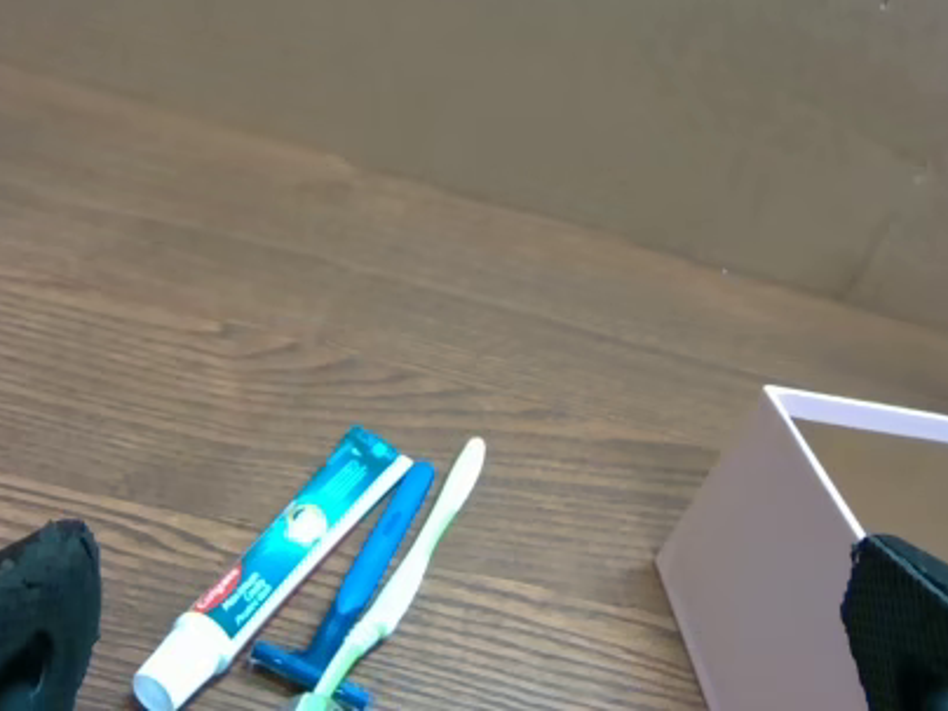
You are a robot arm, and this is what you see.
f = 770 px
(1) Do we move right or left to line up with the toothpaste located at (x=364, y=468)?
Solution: Hmm, left.
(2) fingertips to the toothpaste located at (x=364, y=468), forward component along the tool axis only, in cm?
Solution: Approx. 18.1 centimetres.
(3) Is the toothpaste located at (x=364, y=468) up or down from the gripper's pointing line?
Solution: It's down.
